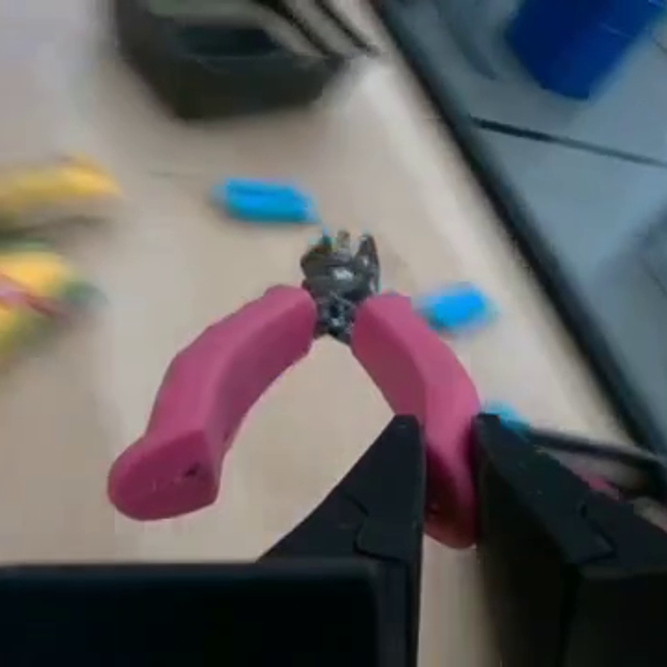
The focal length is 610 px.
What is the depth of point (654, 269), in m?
2.582
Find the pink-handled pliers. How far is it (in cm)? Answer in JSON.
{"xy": [165, 473], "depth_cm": 10.3}
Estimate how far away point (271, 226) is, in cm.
34.6
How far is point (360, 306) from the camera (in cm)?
14.1
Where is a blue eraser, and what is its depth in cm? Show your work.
Location: (256, 201)
Opposite edges: (219, 200), (310, 200)
Apparent size = 310 − 219 = 91 px
True size ≈ 5.4 cm
Depth = focal length × true size / apparent size = 610 × 5.4 / 91 = 36.2 cm
